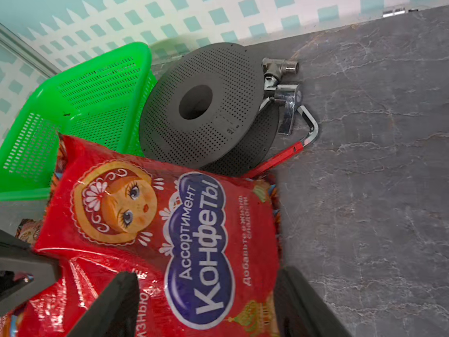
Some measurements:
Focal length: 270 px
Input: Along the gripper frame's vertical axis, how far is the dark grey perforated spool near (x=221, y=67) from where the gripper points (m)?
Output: 0.004 m up
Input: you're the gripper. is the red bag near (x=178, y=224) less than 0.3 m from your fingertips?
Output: yes
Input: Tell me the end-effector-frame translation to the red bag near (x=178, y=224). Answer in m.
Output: 0.027 m left; 0.083 m down; 0.121 m forward
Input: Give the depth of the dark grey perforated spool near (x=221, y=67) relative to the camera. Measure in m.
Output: 0.381 m
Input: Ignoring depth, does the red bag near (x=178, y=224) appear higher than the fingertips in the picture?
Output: yes
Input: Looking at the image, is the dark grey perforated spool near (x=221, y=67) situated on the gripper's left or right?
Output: right
